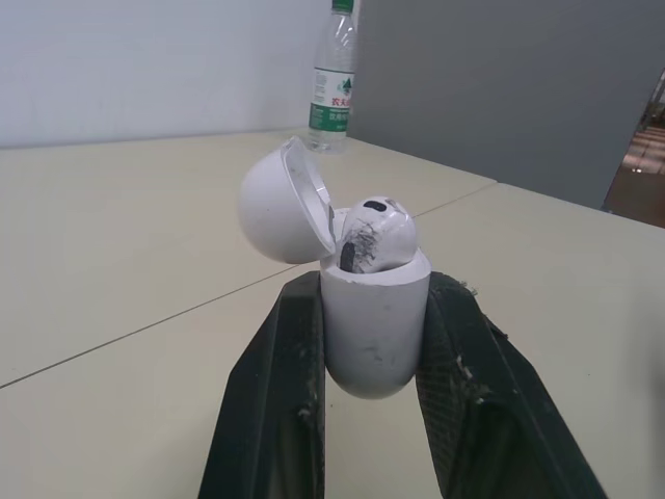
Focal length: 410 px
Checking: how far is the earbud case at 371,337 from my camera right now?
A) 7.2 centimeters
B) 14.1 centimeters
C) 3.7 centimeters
A
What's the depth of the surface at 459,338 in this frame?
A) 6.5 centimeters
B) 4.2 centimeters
A
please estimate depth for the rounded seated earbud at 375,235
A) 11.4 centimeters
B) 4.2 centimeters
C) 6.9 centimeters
C
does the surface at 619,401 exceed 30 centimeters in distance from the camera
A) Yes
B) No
B
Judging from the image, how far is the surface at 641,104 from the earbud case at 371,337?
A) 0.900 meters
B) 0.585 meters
A
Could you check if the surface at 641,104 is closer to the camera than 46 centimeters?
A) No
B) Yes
A
